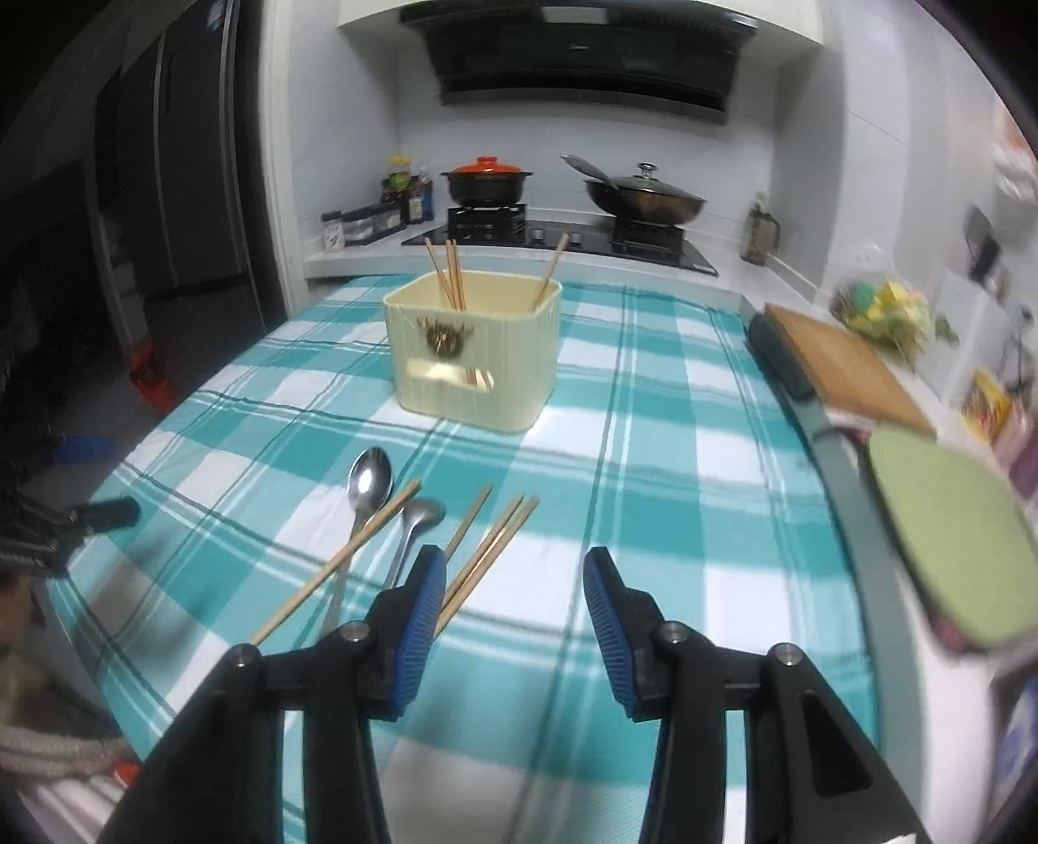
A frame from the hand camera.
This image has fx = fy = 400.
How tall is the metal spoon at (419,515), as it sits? about 0.02 m
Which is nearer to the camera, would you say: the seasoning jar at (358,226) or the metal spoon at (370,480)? the metal spoon
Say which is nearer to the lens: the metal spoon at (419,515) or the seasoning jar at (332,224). the metal spoon
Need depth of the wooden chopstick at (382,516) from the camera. about 0.31 m
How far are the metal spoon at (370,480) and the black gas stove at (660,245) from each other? about 0.89 m
